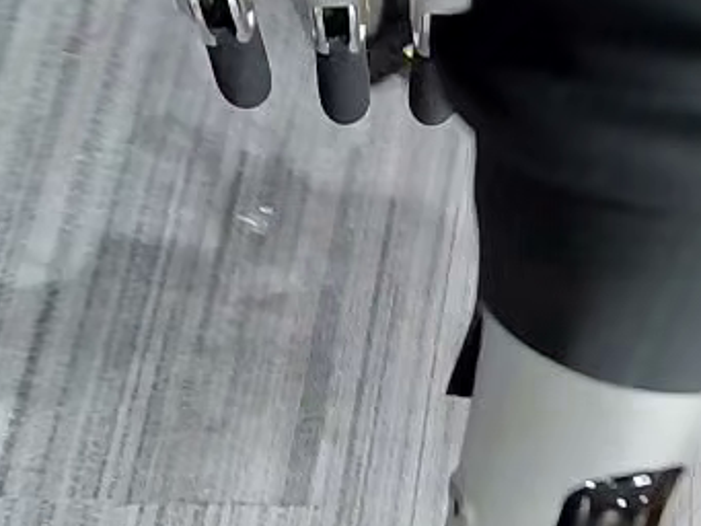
[INFO] point <529, 500>/point <165, 171> farther from lens: Point <165, 171>.
[INFO] point <202, 138> depth value: 65.1 centimeters.
[INFO] farther-by point <377, 401> vs point <609, 280>: 65.2 centimeters.
[INFO] point <352, 259> depth (from camera): 71.4 centimeters.
